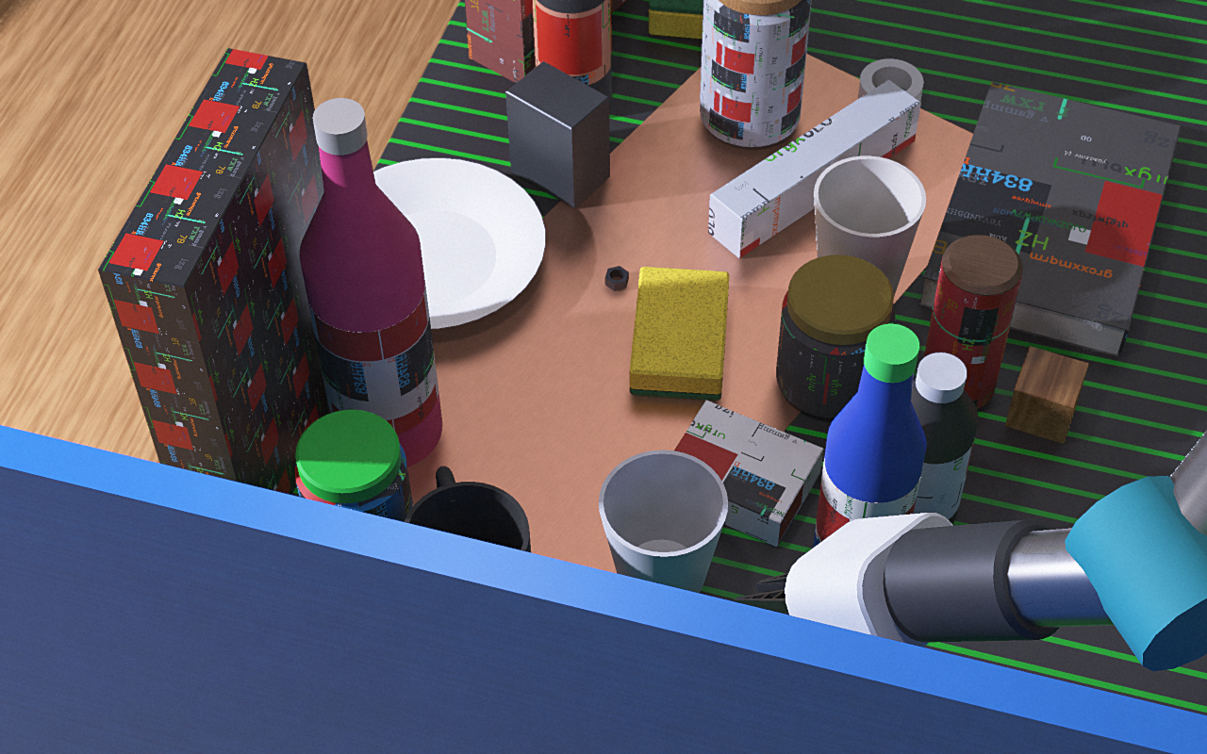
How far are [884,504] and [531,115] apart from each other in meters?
0.442

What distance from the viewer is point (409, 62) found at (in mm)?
2592

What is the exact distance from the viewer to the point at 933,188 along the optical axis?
1.509 m

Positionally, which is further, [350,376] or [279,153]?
[350,376]

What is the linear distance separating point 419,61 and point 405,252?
1.432 m

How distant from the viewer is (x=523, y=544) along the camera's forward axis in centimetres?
119.5

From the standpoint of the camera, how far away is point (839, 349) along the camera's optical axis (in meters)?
1.309

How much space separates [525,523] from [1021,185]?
505 mm

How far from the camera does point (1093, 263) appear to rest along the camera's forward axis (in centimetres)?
141.8

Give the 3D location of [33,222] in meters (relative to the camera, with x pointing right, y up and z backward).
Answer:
(-0.706, 0.191, -2.418)

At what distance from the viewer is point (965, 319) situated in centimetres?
129.4

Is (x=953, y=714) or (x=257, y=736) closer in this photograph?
(x=953, y=714)

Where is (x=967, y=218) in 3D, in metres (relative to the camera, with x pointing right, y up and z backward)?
(0.269, 0.118, -1.447)

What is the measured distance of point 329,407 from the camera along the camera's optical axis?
132.9 centimetres

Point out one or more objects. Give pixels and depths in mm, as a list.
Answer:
- box (226, 279): 1138 mm
- block (1046, 394): 1331 mm

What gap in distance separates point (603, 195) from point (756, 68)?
153mm

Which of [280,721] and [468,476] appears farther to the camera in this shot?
[468,476]

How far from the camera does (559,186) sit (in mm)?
1491
